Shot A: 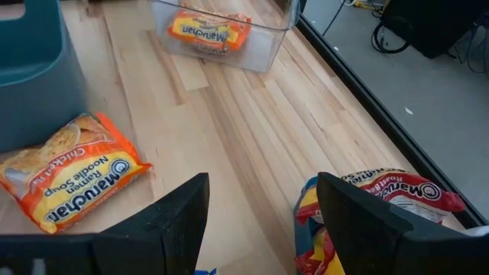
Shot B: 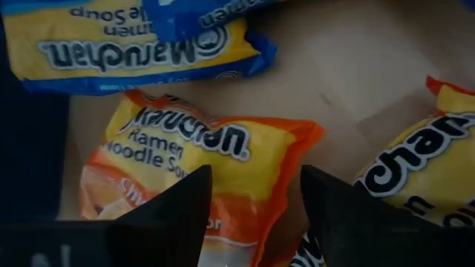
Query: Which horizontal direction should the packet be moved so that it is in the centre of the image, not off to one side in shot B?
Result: right
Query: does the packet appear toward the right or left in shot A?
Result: left
